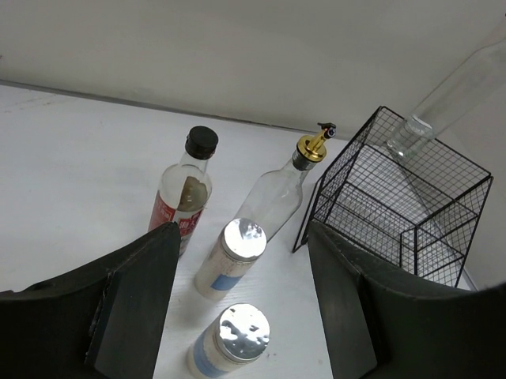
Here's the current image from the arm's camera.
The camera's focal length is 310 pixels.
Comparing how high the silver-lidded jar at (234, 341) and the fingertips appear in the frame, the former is lower.
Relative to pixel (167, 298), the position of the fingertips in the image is higher.
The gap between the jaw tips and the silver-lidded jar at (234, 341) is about 21 centimeters.
